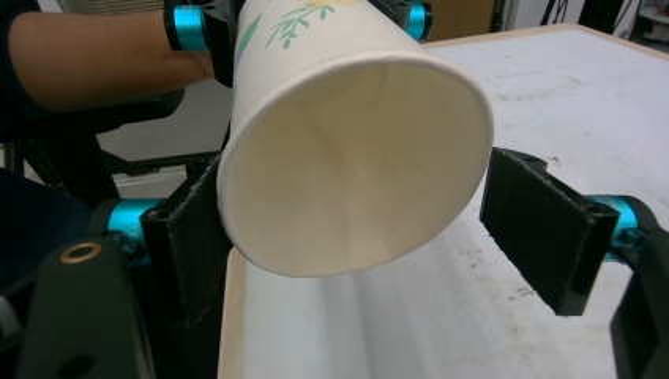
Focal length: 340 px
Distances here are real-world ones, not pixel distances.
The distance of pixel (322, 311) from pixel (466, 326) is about 79mm.
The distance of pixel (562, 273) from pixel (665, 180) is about 265mm.
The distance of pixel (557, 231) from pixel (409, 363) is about 123mm.
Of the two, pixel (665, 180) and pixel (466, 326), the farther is pixel (665, 180).
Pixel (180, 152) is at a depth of 1419mm.
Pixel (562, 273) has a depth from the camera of 77mm.
